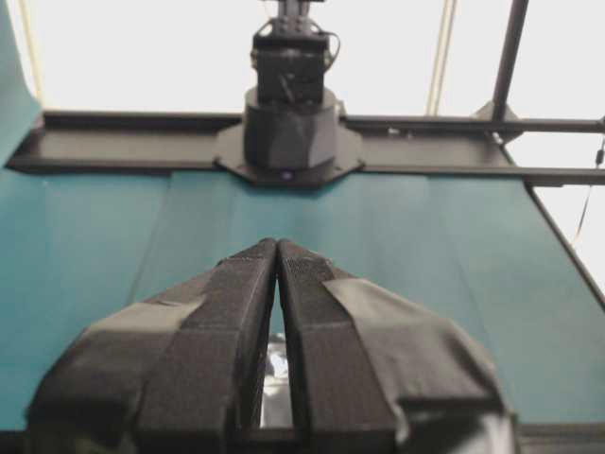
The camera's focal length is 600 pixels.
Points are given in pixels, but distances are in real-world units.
**Please give distance of the spot at (322, 213) from the spot at (426, 250). Roughly is fine.**
About 13 centimetres

**Distance, the spot at (505, 260) to the spot at (239, 167)? Roughly is fine.**
About 33 centimetres

**Need depth of the spot at (148, 148) from the camera. Roughly is fine.**
About 83 centimetres

**What's the depth of the spot at (30, 344) in this frame? Roughly is fine.**
About 51 centimetres

**Along the viewing direction, how far away is the spot at (322, 213)? Roughly is fine.**
About 68 centimetres

**Which is closer: the spot at (493, 339), the spot at (505, 260)?**
The spot at (493, 339)

**Depth reading at the spot at (426, 250)? Roughly is fine.**
About 62 centimetres

